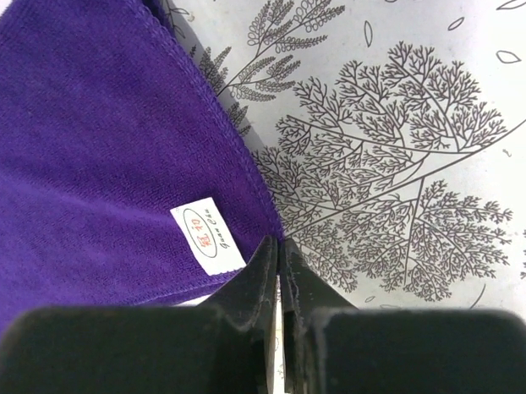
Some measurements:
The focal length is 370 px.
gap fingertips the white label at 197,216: 4.2 cm
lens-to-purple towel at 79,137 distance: 16.8 cm
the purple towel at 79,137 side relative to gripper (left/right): left
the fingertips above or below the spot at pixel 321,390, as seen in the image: above
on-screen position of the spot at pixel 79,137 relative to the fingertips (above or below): above
